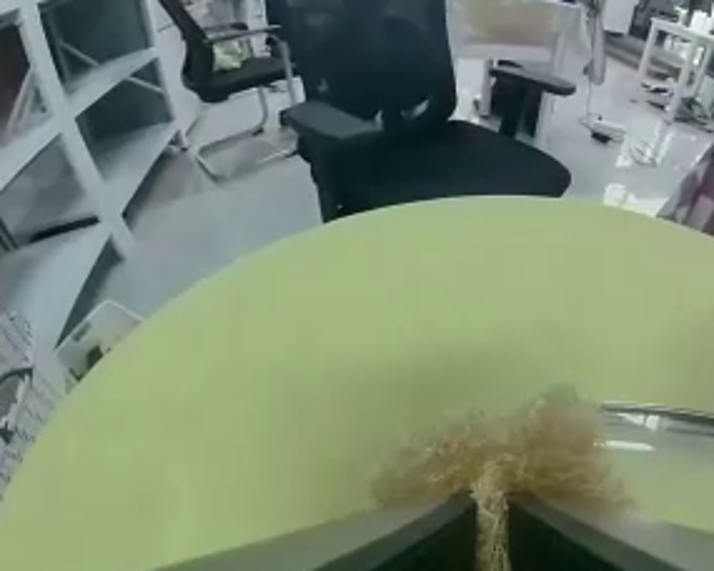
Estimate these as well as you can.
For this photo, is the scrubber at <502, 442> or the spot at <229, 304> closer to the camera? scrubber at <502, 442>
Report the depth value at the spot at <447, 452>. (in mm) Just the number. 110
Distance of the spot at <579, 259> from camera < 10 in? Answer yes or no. Yes
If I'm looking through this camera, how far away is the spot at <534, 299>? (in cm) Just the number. 19.3
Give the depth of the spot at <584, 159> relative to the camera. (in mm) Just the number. 1883
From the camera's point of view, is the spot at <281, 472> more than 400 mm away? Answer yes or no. No
